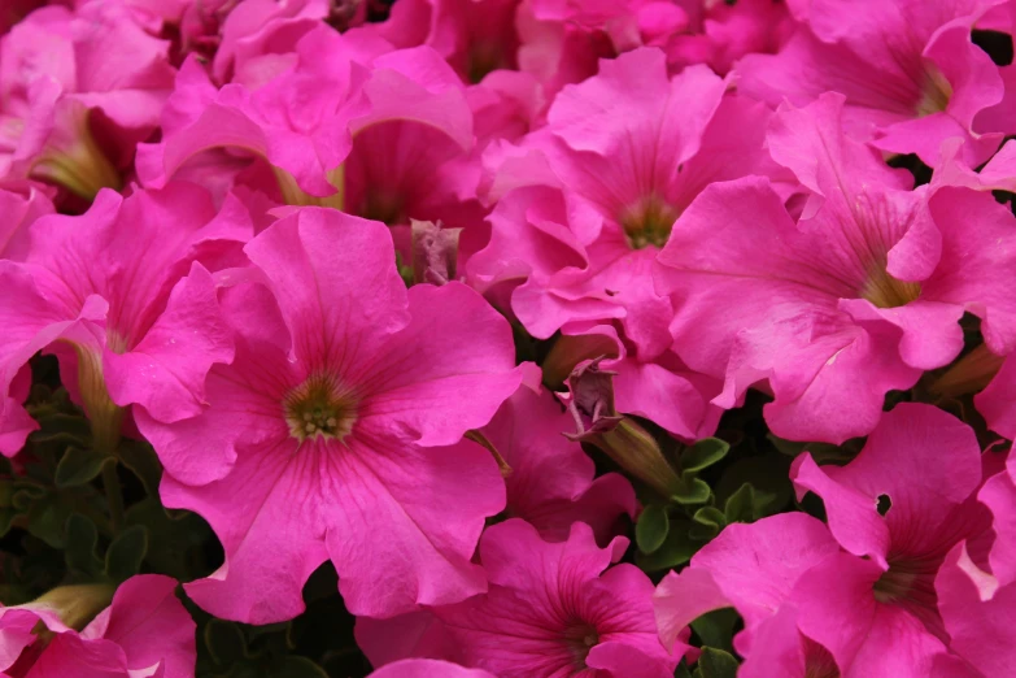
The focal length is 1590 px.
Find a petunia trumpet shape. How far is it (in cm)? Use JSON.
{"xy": [340, 426], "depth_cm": 33.3}
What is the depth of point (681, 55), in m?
0.384
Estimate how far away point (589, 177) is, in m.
0.359
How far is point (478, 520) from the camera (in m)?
0.312
